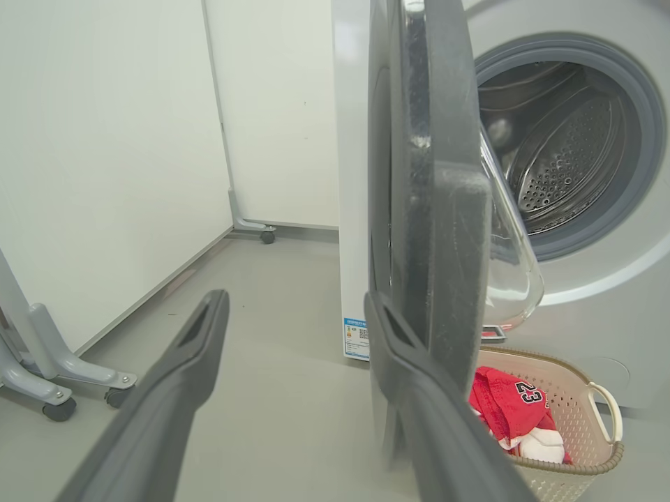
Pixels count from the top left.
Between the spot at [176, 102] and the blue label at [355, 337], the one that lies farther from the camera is the spot at [176, 102].
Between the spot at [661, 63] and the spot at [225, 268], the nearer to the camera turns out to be the spot at [661, 63].
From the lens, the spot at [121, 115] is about 0.886 meters away.
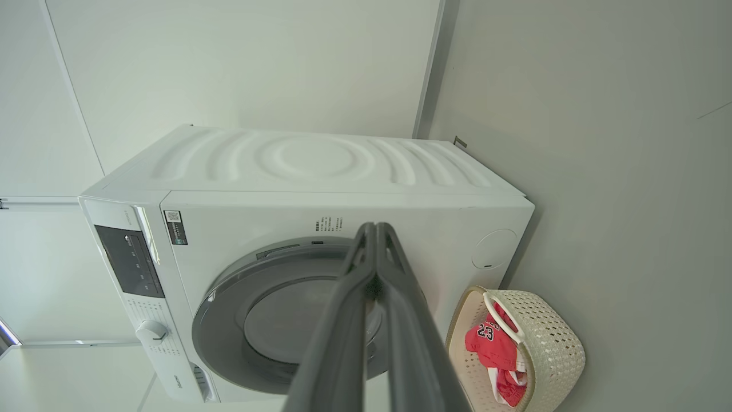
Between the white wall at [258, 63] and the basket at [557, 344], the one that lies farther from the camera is the white wall.
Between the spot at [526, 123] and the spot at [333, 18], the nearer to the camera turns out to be the spot at [526, 123].
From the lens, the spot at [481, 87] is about 0.841 meters away.
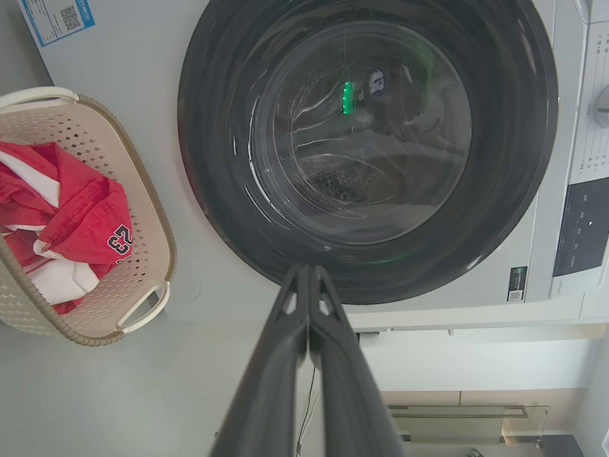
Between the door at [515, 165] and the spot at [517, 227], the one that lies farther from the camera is the spot at [517, 227].
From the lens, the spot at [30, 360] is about 0.426 meters away.
